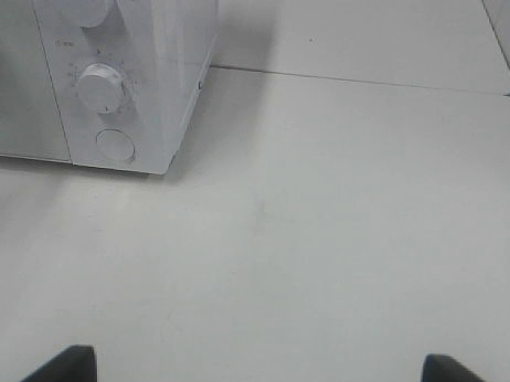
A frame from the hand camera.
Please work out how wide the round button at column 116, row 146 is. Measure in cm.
Approximately 3.4 cm.
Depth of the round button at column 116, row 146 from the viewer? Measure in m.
Roughly 0.508 m.
